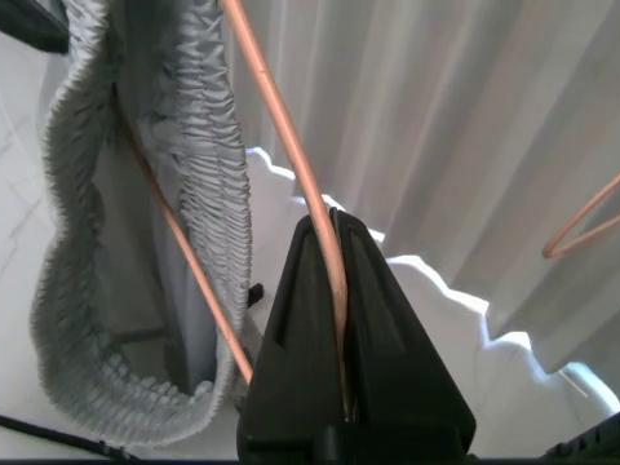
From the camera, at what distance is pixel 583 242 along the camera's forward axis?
103.8 centimetres

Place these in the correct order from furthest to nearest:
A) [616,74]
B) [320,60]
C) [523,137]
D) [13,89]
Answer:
[13,89] > [320,60] > [523,137] > [616,74]

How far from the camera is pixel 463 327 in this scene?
1.331 m

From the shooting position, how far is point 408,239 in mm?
1425

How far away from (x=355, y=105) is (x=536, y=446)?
42.19 inches

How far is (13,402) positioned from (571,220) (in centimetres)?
138.8

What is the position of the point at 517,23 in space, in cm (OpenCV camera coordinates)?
(44.8, -45.2, 91.7)

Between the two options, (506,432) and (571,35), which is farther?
(506,432)

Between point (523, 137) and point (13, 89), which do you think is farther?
point (13, 89)

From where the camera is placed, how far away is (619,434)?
1.564 feet

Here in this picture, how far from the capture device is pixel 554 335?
1.196 m

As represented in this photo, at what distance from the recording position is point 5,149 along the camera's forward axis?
5.189ft

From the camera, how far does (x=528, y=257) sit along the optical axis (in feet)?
3.807

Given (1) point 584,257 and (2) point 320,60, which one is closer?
(1) point 584,257

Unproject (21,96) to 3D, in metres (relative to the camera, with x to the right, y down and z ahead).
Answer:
(-1.319, -0.622, 1.833)

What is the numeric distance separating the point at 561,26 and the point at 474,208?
1.622 ft

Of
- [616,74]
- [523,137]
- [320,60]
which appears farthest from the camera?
[320,60]

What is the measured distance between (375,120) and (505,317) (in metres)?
0.704

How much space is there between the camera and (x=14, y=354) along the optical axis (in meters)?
1.044

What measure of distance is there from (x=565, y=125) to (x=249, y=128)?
43.65 inches

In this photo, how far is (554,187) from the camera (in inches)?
40.52

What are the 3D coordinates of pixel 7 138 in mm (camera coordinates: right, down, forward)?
(-1228, -380, 1624)

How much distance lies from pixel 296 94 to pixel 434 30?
524 millimetres
